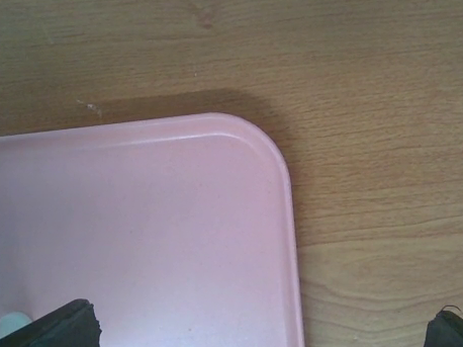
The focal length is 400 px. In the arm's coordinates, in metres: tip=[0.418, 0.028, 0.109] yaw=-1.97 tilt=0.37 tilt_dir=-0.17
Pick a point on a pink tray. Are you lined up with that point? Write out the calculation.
Pink tray: pixel (157, 220)
Spot straight below the gripper: (283, 244)
Gap right in the image ~ -0.062 m
Gap up in the image ~ 0.010 m
Image right, in the arm's axes = (cos(yaw), sin(yaw)) = (cos(-1.97), sin(-1.97)) = (-0.389, -0.921)
Image up, in the arm's axes = (-sin(yaw), cos(yaw)) = (0.921, -0.389)
Move = gap right * image right + gap up * image up = -0.062 * (-0.389, -0.921) + 0.010 * (0.921, -0.389) = (0.033, 0.053) m
Target = tip + move = (0.418, 0.028) + (0.033, 0.053) = (0.451, 0.081) m
Length of the move = sqrt(0.033**2 + 0.053**2) = 0.062 m
Lined up (within 0.02 m)? 0.062 >= 0.02, so no
